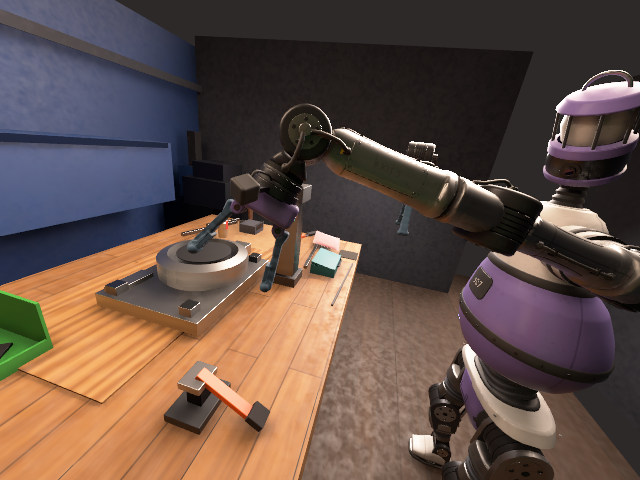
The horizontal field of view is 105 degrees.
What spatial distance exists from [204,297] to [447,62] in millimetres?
2772

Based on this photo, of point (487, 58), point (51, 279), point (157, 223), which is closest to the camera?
point (51, 279)

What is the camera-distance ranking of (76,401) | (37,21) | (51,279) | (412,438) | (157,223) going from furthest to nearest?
1. (157,223)
2. (37,21)
3. (412,438)
4. (51,279)
5. (76,401)

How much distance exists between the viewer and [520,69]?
2.145 m

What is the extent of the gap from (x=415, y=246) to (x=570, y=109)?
2.391 m

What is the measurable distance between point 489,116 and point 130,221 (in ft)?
11.749

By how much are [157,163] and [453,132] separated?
8.903 ft

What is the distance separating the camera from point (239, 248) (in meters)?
1.200

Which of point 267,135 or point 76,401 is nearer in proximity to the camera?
point 76,401

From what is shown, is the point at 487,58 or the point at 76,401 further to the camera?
the point at 487,58

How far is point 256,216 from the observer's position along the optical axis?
3.228m

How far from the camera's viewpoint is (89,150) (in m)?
1.564

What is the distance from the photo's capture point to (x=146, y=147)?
1930 mm

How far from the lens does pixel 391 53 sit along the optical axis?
233.3 cm

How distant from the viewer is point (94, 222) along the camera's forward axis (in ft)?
6.921

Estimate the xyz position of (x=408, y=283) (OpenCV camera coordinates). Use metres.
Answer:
(1.079, 0.530, 3.005)

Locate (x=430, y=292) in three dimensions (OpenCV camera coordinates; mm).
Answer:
(1297, 616, 2893)

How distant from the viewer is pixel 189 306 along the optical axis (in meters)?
0.862

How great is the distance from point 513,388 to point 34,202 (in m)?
2.368

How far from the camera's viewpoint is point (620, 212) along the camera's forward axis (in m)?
1.948

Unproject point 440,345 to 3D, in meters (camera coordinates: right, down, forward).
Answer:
(1.012, 0.886, 2.071)

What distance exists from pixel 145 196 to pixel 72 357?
161.5cm
